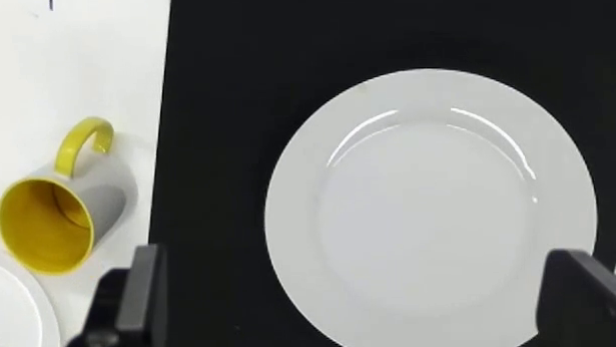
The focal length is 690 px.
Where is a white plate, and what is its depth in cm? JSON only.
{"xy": [429, 194], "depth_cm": 53.1}
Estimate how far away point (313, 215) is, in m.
0.555
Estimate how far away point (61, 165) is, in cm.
52.0
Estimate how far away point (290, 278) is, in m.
0.565
